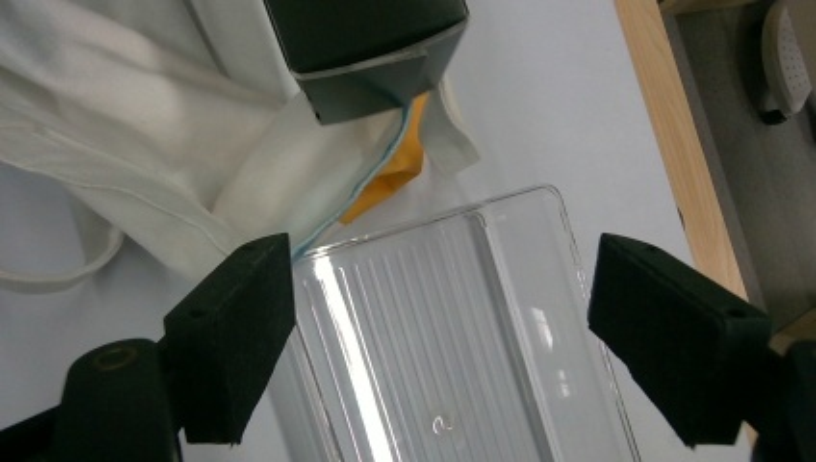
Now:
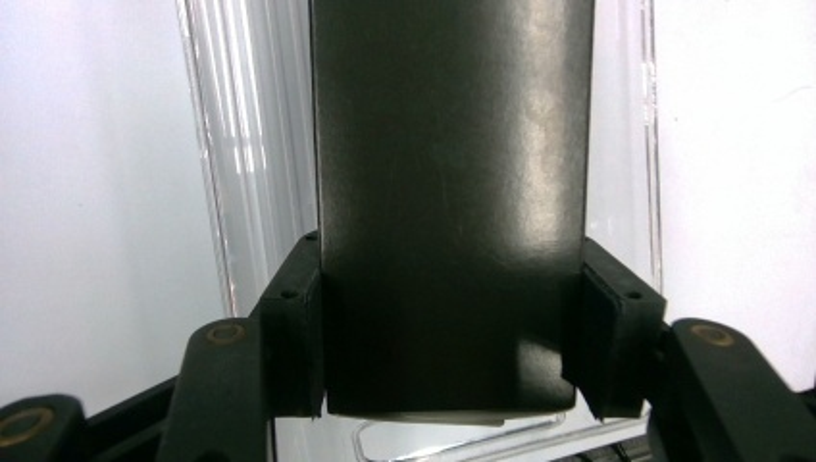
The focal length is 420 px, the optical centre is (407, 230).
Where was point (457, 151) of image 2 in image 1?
out of view
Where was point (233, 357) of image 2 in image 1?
on the gripper
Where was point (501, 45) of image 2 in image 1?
out of view
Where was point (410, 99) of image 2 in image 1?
out of view
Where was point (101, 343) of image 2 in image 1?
out of view
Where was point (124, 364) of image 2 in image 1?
out of view
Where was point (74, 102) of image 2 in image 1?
out of view
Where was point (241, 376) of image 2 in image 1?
on the gripper
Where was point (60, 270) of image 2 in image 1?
out of view
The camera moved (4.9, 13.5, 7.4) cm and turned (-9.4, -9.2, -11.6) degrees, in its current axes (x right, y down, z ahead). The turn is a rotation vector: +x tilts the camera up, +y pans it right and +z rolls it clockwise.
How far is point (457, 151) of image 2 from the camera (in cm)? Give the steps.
In image 1: out of view, so can't triangulate
Depth by eye ≈ 7.8 cm
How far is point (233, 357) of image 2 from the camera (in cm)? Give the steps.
In image 1: it moves with the camera, so can't triangulate
Depth by eye ≈ 6.1 cm
